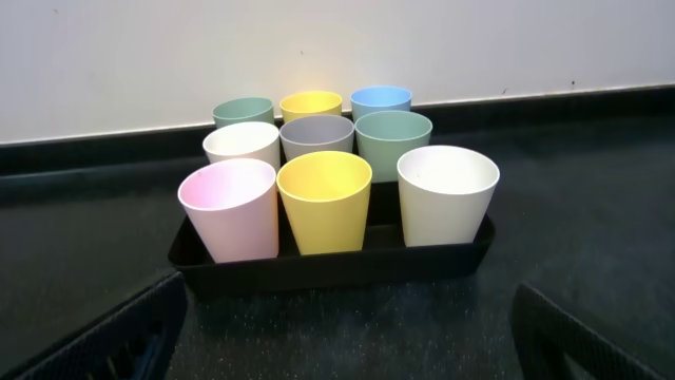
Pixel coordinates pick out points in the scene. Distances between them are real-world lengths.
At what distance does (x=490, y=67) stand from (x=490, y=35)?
0.153ft

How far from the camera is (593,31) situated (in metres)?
0.50

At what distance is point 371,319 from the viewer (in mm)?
271

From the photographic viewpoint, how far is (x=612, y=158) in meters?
0.48

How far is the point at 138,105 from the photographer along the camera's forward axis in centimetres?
51.1

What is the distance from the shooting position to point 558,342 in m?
0.07

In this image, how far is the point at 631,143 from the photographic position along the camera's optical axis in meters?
0.52

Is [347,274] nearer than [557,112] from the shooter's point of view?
Yes

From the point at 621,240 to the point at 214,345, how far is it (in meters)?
0.39

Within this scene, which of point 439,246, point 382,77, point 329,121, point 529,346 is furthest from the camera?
point 382,77

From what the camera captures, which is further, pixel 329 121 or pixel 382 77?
pixel 382 77

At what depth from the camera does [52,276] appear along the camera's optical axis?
335 mm

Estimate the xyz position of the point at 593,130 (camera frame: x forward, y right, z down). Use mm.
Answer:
(569, 440, -102)

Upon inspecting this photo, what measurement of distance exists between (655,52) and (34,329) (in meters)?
0.85

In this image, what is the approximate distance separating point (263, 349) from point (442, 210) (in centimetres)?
17.6

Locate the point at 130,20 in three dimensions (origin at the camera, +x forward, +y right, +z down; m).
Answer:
(0.450, -0.268, -0.227)

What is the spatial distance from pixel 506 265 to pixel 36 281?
1.474 feet

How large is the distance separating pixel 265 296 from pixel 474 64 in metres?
0.45

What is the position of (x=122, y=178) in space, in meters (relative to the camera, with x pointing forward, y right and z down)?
(0.503, -0.309, -0.018)

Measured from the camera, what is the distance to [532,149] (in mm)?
520

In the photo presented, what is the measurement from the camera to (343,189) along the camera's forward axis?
32.9 cm

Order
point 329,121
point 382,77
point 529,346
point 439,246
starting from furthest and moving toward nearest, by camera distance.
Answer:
1. point 382,77
2. point 329,121
3. point 439,246
4. point 529,346

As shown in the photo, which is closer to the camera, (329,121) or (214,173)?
(214,173)
